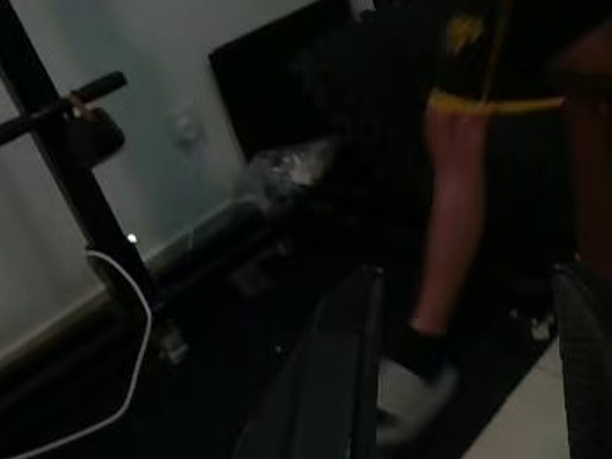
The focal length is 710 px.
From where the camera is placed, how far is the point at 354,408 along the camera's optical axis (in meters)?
0.08

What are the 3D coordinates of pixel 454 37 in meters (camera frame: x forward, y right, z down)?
(0.939, 0.200, -0.259)

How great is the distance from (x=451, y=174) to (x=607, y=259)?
39.4 cm

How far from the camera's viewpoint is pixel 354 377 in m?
0.08

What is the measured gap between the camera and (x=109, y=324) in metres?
1.33

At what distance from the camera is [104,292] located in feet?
4.63

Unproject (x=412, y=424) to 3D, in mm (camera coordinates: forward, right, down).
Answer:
(1033, 155, 282)

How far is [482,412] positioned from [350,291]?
1012 millimetres

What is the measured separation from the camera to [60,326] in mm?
1383

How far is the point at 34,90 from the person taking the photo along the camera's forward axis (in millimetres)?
1093

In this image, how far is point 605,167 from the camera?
0.54 m

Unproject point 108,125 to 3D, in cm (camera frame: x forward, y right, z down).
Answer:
(113.2, -30.1, -16.0)

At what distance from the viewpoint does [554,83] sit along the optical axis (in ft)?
1.75

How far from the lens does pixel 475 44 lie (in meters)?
0.91
